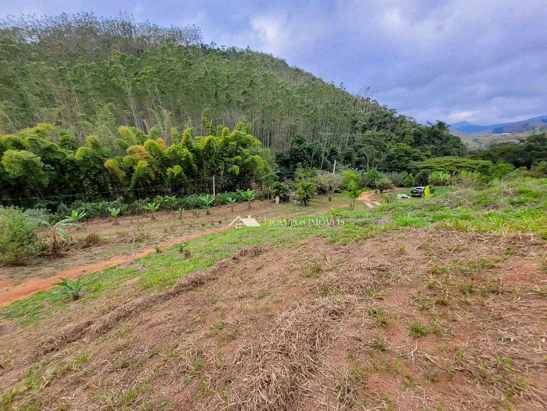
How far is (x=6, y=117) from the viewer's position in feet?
38.2

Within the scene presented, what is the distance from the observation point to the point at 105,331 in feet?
8.42

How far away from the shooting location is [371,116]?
127 ft

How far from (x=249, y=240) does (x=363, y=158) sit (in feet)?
87.9

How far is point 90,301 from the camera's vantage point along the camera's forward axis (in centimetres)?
366

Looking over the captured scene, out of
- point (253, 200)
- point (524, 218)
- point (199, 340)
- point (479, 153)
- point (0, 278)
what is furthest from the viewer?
point (479, 153)

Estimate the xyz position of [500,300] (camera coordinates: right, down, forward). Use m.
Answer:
(1.95, 0.82, 1.87)

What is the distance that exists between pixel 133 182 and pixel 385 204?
1281 centimetres

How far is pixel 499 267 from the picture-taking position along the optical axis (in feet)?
7.52

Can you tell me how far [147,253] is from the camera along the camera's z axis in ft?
21.4

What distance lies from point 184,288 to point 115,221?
9.45 meters

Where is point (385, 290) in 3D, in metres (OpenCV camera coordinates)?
(1.22, 0.94, 2.37)

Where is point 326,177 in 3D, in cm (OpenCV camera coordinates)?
(413, -218, 1705)

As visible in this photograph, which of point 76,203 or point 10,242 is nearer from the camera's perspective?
point 10,242

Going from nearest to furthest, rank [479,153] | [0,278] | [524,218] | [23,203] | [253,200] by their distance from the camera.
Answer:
[524,218], [0,278], [23,203], [253,200], [479,153]

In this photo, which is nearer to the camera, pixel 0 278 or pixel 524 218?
pixel 524 218

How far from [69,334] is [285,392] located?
2.86m

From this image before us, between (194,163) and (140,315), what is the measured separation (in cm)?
1223

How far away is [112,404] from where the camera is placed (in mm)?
1572

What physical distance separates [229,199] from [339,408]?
1211 centimetres

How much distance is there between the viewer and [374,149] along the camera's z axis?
28303 millimetres

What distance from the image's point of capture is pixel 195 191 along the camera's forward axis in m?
14.8

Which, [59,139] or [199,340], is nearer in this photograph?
[199,340]
